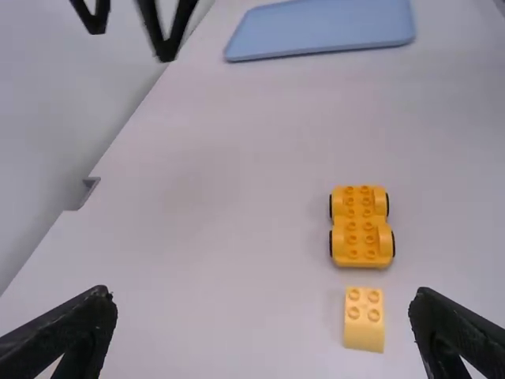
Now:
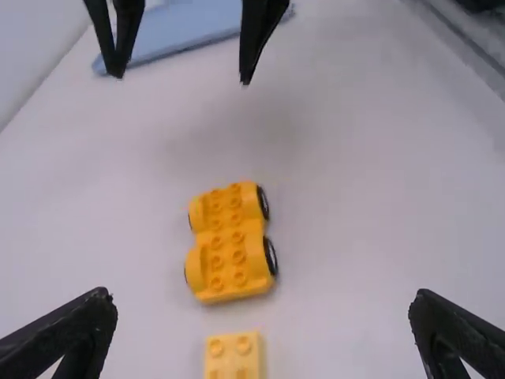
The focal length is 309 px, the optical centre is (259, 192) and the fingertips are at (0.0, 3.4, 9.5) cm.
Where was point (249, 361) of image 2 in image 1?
[378, 306]
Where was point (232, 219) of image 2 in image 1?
[365, 212]
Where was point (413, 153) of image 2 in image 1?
out of view
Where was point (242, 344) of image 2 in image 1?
[374, 296]
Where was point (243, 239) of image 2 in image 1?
[376, 228]
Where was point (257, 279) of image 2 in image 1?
[384, 257]
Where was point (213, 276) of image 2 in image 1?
[351, 248]
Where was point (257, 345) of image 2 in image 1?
[382, 298]
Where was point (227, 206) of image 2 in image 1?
[360, 202]
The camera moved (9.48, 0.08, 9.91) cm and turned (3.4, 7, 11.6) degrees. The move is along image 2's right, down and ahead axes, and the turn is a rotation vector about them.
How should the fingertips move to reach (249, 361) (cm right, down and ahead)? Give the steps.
In image 1: (378, 306)
Lens distortion: small
Without the rotation = (378, 306) rotated by (-3.4, -7, -11.6) degrees = (360, 300)
Disparity in x = 360 - 249 = 111 px
Pixels from centre = 360 - 259 = 101 px
Depth = (focal length * move right - pixels from centre * move ahead) / disparity = (309 * 9.48 - 101 * 9.91) / 111 = (2929.32 - 1000.91) / 111 = 1928.41 / 111 = 17.4 cm
Right of the camera = (x - centre x) * depth / focal length = (249 - 259) * 17.4 / 309 = -0.6 cm
Down from the camera = (y - centre y) * depth / focal length = (361 - 192) * 17.4 / 309 = 9.5 cm
From the fingertips = (right, down, depth) - fingertips = (-0.6, 9.5, 17.4) - (0.0, 3.4, 9.5) = (-0.6, 6.1, 7.9) cm
Between the fingers? no
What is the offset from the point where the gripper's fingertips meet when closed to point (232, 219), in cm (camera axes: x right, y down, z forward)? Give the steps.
In image 1: (365, 212)
Lens distortion: small
Without the rotation = (365, 212) rotated by (-3.4, -7, -11.6) degrees = (328, 212)
Disparity in x = 328 - 232 = 96 px
Pixels from centre = 328 - 259 = 69 px
Depth = (focal length * move right - pixels from centre * move ahead) / disparity = (309 * 9.48 - 69 * 9.91) / 96 = (2929.32 - 683.79) / 96 = 2245.53 / 96 = 23.4 cm
Right of the camera = (x - centre x) * depth / focal length = (232 - 259) * 23.4 / 309 = -2.0 cm
Down from the camera = (y - centre y) * depth / focal length = (219 - 192) * 23.4 / 309 = 2.0 cm
From the fingertips = (right, down, depth) - fingertips = (-2.0, 2.0, 23.4) - (0.0, 3.4, 9.5) = (-2.0, -1.4, 13.9) cm
Between the fingers? no
